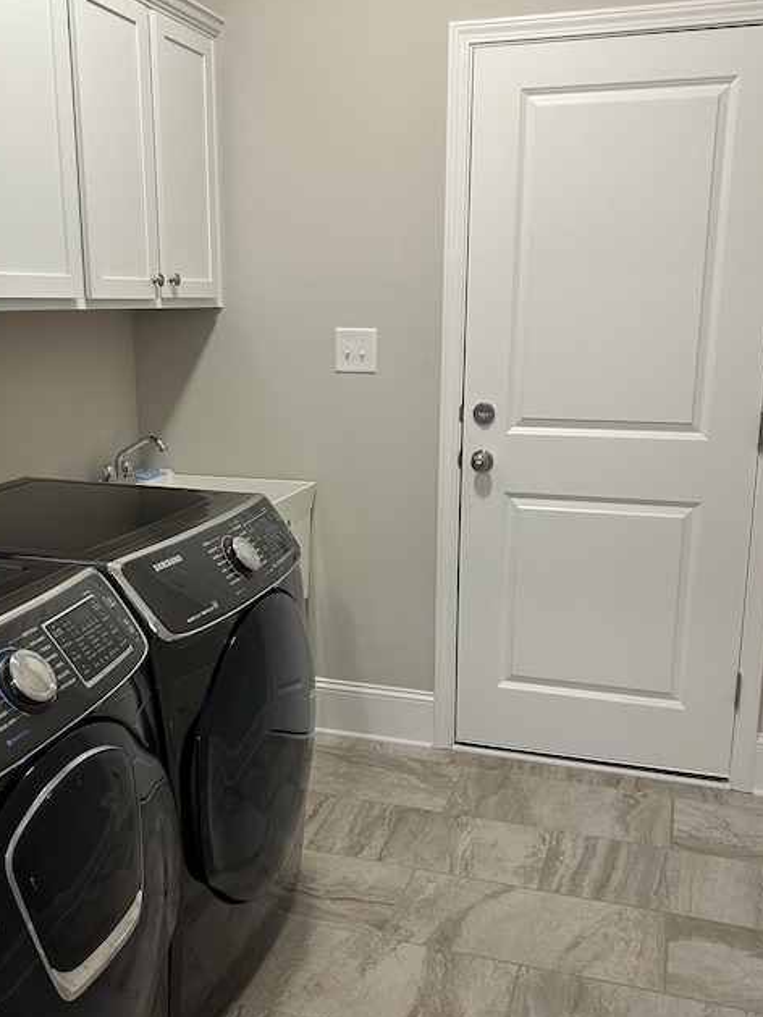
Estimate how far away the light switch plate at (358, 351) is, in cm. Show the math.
Edges: (355, 327), (355, 374)
Actual size ≈ 13.5 cm
Apparent size = 374 - 327 = 47 px
Focal length ≈ 1030 px
Depth = focal length · actual size / apparent size = 1030 · 13.5 / 47 = 295.9 cm
